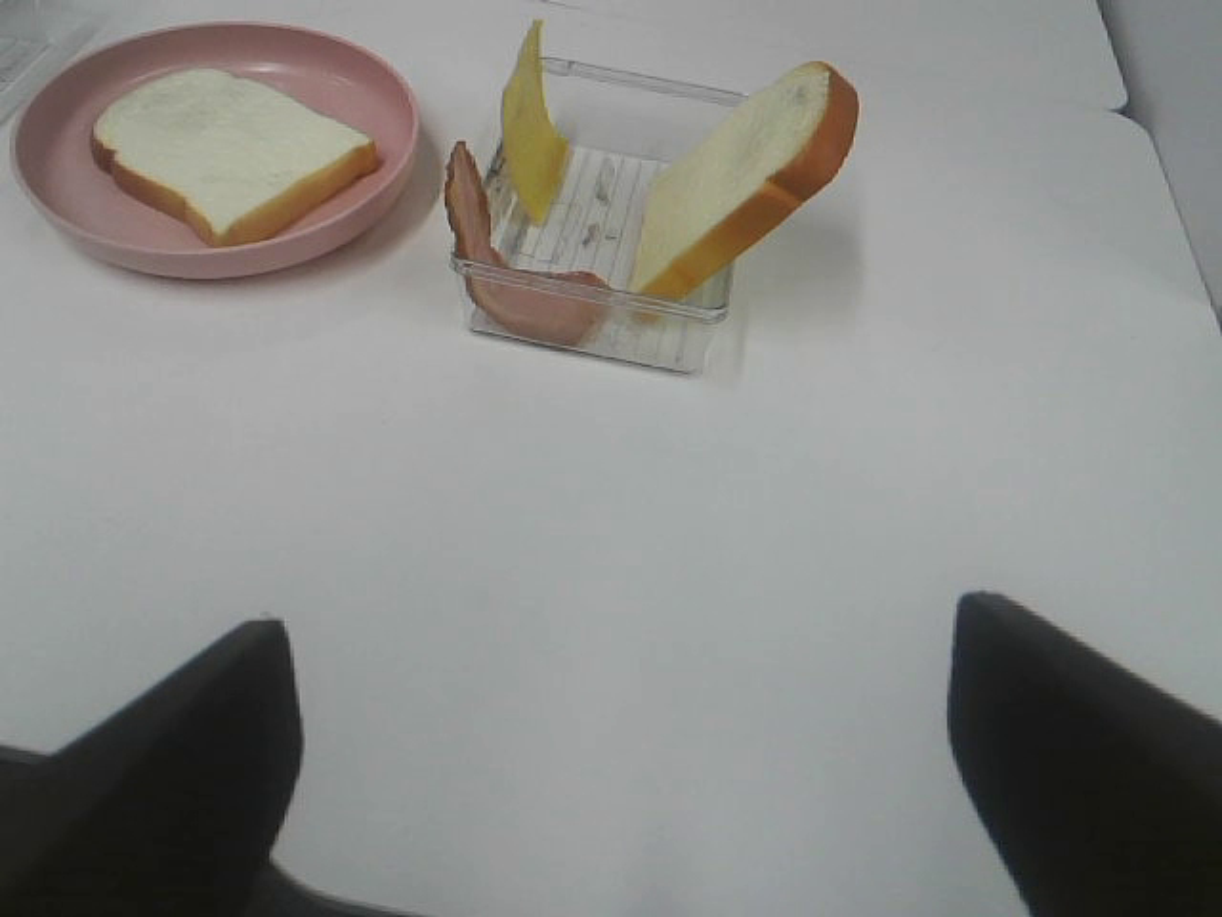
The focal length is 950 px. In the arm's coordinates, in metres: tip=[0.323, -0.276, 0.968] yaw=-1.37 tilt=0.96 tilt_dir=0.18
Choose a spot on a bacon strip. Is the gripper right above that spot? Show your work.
Bacon strip: at (562, 319)
Spot straight below the gripper: below the picture
Error right in the picture ≈ -0.009 m
Error up in the picture ≈ 0.261 m
Picture right, in the arm's axes = (cos(yaw), sin(yaw)) = (cos(-1.37), sin(-1.37)) = (0.199, -0.980)
Picture up, in the arm's axes = (-sin(yaw), cos(yaw)) = (0.980, 0.199)
Move = error right * picture right + error up * picture up = -0.009 * (0.199, -0.980) + 0.261 * (0.980, 0.199) = (0.254, 0.061) m
Goal = tip + move = (0.323, -0.276) + (0.254, 0.061) = (0.577, -0.215) m
Length of the move = sqrt(0.254^2 + 0.061^2) = 0.261 m
Lined up (within 0.02 m)? 0.261 >= 0.02, so no
